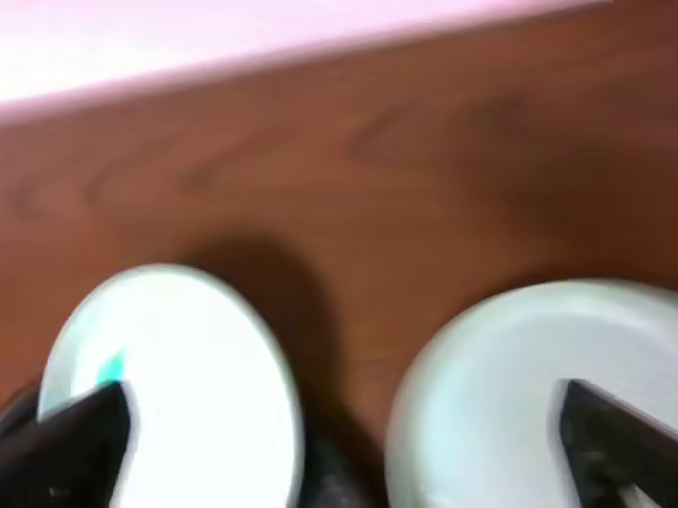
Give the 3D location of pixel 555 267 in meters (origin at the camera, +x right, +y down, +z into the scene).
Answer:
(0.122, 0.008, 0.257)

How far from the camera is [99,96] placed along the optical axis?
0.414 meters

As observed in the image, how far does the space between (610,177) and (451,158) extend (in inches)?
3.61

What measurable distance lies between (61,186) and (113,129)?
0.069 m

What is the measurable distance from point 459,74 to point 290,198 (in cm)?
14.4

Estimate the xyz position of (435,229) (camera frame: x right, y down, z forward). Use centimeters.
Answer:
(6.0, -1.5, 28.4)

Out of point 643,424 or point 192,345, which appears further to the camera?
point 192,345

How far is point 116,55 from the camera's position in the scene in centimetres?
36.0

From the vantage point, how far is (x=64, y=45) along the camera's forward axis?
0.350m

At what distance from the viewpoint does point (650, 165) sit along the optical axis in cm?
25.6

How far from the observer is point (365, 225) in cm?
30.0

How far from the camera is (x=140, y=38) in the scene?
340 mm

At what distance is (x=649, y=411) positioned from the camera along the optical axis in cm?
21.9

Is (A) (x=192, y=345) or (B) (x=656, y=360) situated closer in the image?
(B) (x=656, y=360)

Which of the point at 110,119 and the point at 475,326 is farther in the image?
the point at 110,119

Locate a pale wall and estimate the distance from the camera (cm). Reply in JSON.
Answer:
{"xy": [173, 51], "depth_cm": 35.3}

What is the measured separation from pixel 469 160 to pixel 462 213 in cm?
3.7

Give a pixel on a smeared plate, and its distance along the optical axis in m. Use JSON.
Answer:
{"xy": [173, 381], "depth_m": 0.283}

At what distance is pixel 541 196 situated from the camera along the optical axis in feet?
0.887
